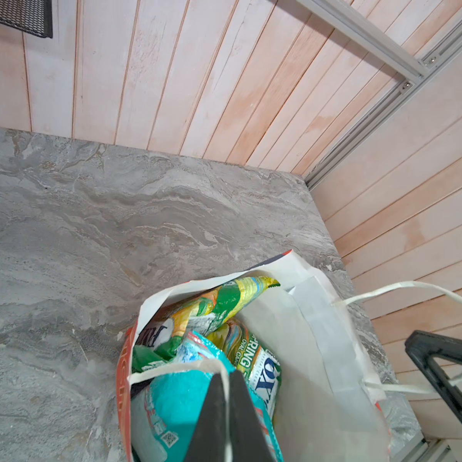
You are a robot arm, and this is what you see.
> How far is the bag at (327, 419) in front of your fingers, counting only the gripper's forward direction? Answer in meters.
0.09
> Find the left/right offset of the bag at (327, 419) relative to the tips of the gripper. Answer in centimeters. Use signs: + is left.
-10
